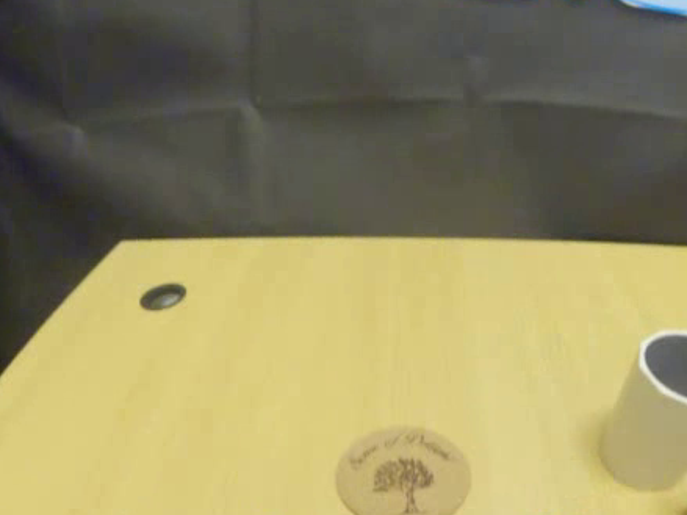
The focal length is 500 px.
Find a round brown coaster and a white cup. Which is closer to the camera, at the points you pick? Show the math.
Round brown coaster: pixel (402, 478), depth ≈ 35.2 cm
White cup: pixel (670, 410), depth ≈ 28.7 cm
Comparison: 28.7 < 35.2
Answer: white cup
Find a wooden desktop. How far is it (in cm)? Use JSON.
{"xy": [194, 420], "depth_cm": 40.2}
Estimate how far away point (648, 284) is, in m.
0.631
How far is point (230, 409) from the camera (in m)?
0.418
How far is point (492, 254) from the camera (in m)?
0.705
